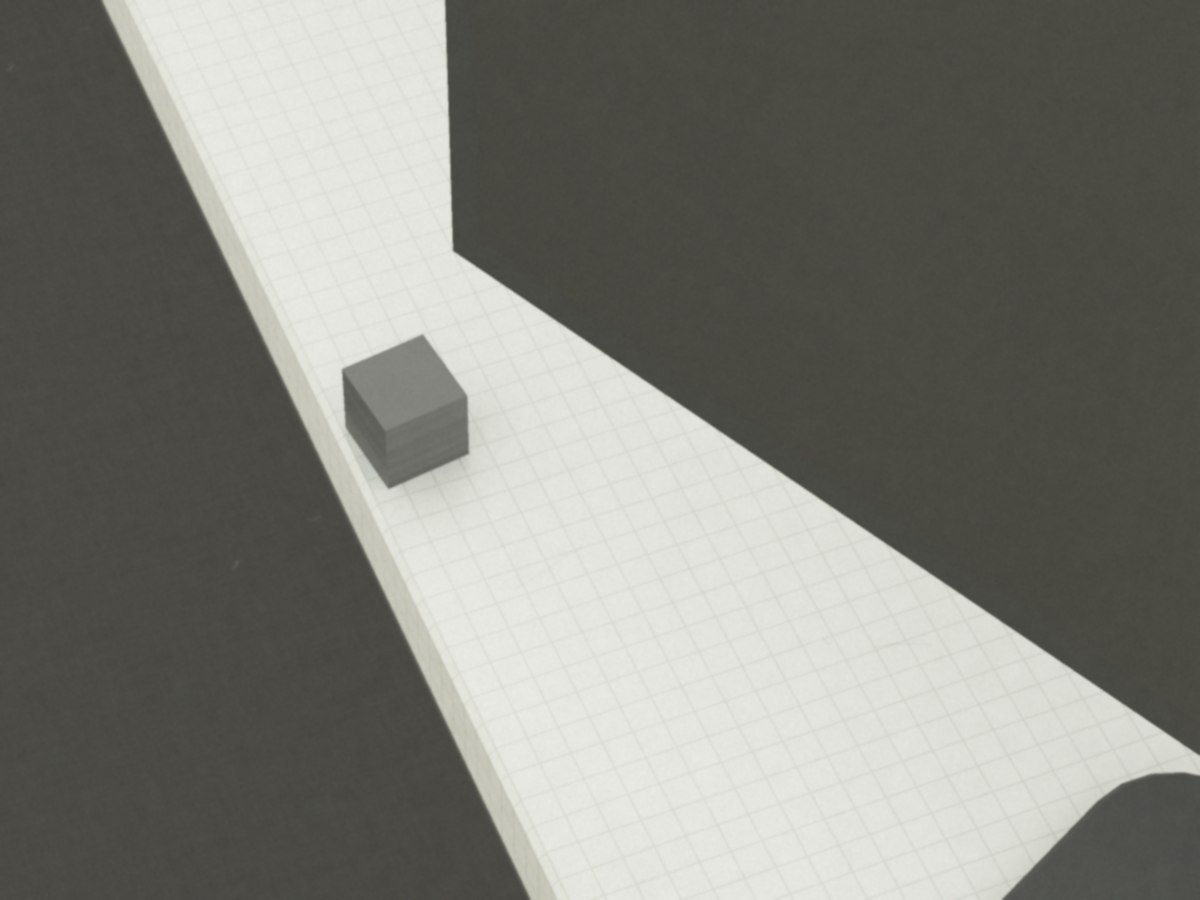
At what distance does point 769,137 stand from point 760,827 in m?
0.246

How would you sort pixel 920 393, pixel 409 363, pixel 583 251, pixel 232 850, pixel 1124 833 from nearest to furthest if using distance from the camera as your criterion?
1. pixel 920 393
2. pixel 583 251
3. pixel 1124 833
4. pixel 409 363
5. pixel 232 850

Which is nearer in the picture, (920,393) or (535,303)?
(920,393)

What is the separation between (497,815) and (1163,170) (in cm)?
35.1

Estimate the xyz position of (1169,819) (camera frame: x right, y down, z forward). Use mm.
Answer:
(136, 88, 973)

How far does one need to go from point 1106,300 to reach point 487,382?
0.347m

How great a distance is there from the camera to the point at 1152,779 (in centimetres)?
98.0

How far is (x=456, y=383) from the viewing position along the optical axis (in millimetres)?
1039

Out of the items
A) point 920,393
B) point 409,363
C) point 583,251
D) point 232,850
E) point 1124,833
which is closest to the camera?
point 920,393

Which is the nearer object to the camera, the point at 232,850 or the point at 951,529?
the point at 951,529

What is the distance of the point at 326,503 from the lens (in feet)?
6.362

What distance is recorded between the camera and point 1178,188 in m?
0.712

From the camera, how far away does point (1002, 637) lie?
101.9 centimetres

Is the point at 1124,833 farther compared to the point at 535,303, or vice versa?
the point at 1124,833

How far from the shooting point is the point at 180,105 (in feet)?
3.721

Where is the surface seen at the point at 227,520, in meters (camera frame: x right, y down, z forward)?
(-0.177, 0.033, 1.932)

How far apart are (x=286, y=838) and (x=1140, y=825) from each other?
0.893 metres

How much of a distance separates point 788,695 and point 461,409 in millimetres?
113

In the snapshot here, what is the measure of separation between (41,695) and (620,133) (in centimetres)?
109.0

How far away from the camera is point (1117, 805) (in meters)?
0.975

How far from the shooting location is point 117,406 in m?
1.976

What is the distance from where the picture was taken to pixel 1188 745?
32.16 inches

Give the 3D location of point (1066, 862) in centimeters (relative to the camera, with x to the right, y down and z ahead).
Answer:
(11.0, 9.8, 96.5)
